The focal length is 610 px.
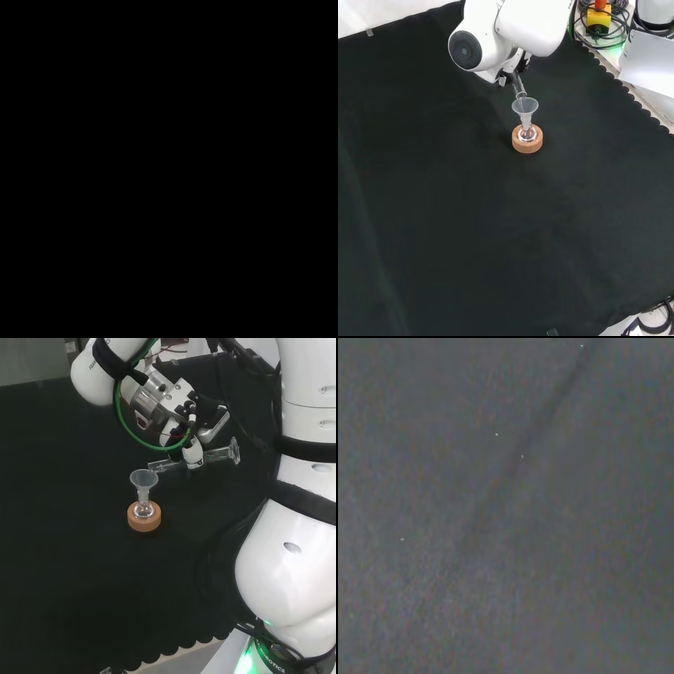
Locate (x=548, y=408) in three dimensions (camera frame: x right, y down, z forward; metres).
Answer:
(0.021, -0.048, 0.300)

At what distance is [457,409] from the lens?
0.285 meters

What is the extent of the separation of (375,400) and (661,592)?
19.0 cm

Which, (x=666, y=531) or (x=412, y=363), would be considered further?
(x=666, y=531)

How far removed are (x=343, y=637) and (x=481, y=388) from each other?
0.136m

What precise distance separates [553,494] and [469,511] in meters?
0.045

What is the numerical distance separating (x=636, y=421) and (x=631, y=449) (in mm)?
14

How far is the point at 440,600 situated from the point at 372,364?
11.9 cm

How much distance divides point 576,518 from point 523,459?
0.044 meters

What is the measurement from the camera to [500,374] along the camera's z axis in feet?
0.944

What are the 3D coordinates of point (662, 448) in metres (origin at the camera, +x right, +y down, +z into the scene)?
(0.082, -0.031, 0.327)

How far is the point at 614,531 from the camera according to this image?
12.99 inches

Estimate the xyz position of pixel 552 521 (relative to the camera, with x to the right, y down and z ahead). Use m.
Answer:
(0.024, 0.008, 0.316)

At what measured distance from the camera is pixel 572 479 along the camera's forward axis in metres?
0.314

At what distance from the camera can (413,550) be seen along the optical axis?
0.965 ft

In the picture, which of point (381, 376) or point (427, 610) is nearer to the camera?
point (381, 376)

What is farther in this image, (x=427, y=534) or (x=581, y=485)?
(x=581, y=485)

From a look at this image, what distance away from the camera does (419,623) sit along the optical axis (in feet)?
0.999

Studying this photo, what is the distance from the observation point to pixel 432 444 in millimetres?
285

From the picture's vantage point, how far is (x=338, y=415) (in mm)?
267

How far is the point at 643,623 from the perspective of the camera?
35.0 centimetres

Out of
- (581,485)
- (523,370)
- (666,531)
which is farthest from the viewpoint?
(666,531)

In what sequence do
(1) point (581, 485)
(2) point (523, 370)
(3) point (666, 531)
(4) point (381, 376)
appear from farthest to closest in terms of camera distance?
(3) point (666, 531)
(1) point (581, 485)
(2) point (523, 370)
(4) point (381, 376)
